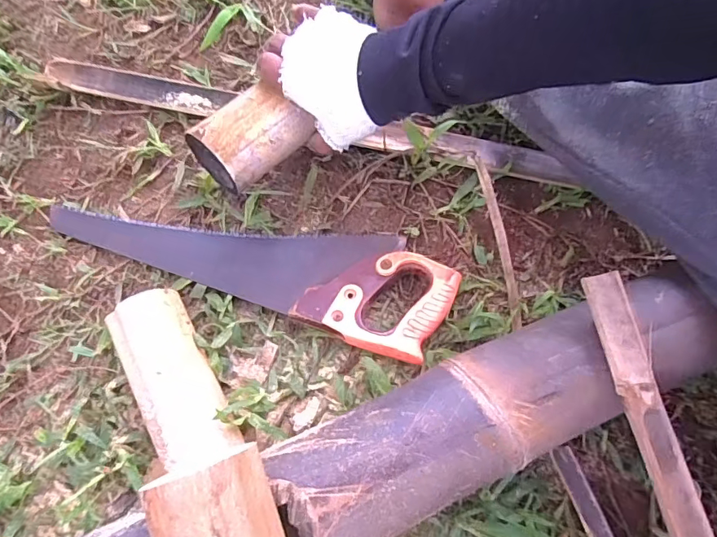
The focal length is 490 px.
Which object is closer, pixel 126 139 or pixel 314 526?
pixel 314 526

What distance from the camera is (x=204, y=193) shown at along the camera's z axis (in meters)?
0.562

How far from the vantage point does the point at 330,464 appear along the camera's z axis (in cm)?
35.2

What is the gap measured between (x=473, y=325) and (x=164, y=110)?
17.46 inches

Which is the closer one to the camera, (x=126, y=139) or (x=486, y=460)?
(x=486, y=460)

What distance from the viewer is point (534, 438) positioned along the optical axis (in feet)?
1.231

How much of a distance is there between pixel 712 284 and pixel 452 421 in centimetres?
24.0

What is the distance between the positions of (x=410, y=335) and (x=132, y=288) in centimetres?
30.5

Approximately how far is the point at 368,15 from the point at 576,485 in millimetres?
566

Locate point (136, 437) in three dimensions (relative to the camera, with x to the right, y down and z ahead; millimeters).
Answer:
(-214, 163, 477)

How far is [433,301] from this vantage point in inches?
19.61

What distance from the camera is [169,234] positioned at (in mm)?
552

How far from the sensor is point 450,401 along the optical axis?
1.222 feet

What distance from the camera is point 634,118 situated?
42.6 centimetres

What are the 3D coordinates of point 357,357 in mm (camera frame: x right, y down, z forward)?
(-1, 91, 502)

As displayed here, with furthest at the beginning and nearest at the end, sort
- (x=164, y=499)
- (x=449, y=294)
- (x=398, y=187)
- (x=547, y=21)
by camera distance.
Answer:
(x=398, y=187), (x=449, y=294), (x=547, y=21), (x=164, y=499)

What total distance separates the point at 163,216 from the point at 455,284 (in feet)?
1.113

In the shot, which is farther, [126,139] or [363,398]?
[126,139]

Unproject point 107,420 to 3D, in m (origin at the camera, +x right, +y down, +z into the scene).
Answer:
(-0.247, 0.150, 0.487)

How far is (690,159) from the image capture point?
0.394 m

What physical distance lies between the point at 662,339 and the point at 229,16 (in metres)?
0.603

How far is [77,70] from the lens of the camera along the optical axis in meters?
0.606

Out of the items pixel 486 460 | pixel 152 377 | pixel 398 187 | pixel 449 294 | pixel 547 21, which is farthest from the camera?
pixel 398 187
